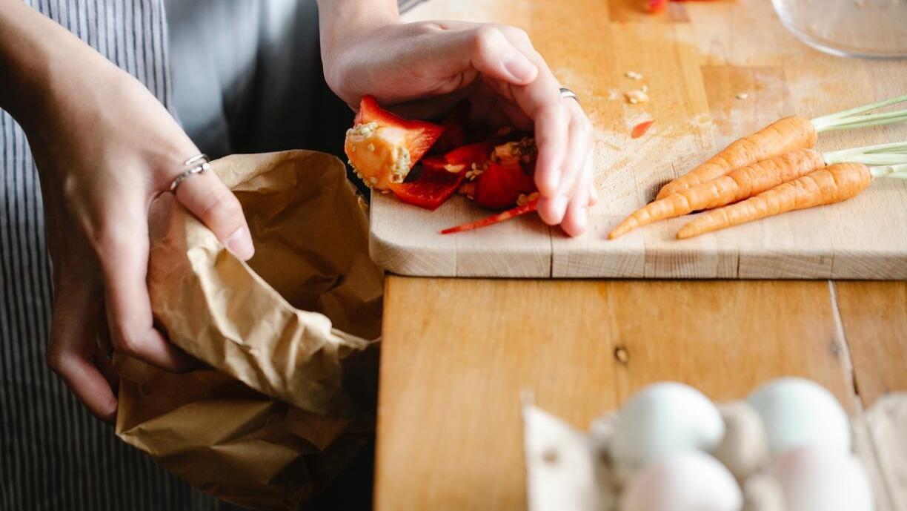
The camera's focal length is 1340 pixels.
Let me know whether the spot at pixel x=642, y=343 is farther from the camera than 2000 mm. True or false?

False

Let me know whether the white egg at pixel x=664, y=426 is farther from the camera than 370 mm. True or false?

True

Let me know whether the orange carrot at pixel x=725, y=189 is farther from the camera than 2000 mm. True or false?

False

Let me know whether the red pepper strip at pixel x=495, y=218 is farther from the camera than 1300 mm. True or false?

False

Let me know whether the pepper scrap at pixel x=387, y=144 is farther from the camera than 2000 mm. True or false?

False

